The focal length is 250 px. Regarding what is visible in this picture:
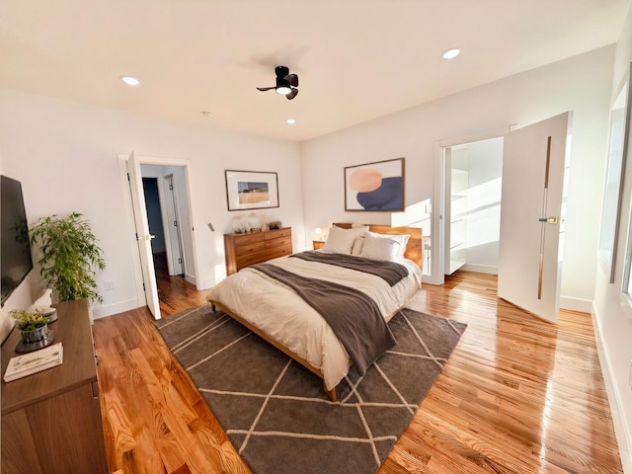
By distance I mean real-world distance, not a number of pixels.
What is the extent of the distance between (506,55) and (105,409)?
4.47 meters

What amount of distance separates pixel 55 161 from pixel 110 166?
48 cm

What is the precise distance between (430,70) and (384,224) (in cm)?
223

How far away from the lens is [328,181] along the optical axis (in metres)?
4.96

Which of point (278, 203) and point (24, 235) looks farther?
point (278, 203)

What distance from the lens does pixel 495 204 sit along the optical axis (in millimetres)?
4125

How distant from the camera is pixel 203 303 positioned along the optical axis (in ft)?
11.4

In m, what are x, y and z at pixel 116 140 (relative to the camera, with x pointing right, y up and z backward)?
(-2.59, 1.25, -3.22)

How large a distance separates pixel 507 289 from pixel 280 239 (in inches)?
141

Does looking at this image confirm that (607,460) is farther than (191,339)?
No

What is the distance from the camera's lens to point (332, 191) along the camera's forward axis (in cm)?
493

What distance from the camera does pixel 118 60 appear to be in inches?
84.8

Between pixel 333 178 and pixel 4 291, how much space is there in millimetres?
4284

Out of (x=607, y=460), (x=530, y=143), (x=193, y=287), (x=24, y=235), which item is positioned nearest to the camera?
(x=607, y=460)

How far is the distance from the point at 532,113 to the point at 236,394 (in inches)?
160

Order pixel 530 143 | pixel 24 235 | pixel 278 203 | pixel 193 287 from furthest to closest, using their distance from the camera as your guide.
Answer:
pixel 278 203 → pixel 193 287 → pixel 530 143 → pixel 24 235

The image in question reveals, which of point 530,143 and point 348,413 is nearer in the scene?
point 348,413

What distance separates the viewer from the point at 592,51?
241 centimetres

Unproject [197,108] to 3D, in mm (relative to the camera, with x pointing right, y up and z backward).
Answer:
(-1534, 1675, -3238)

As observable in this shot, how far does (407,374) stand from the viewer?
1945mm

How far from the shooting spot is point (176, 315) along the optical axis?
3.13 meters

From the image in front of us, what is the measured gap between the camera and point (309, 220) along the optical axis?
5.51 m

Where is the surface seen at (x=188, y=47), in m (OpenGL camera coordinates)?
(-1.04, 1.54, -2.02)
